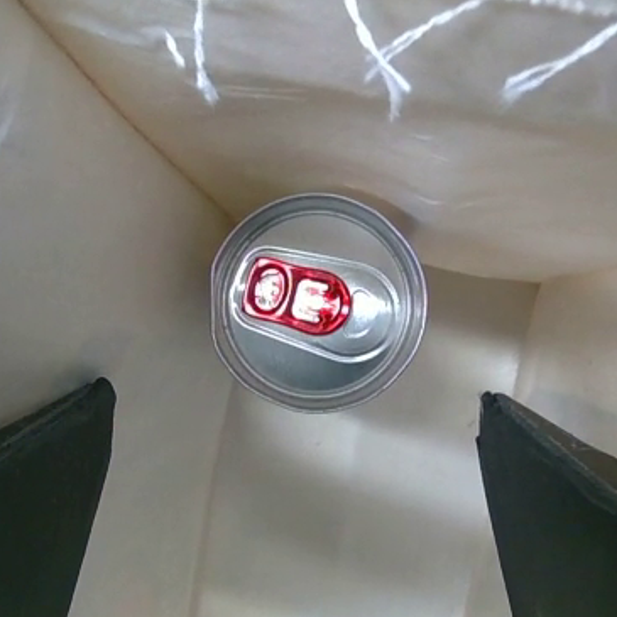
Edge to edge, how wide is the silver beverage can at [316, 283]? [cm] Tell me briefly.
The breadth of the silver beverage can at [316, 283] is about 5.0 cm.
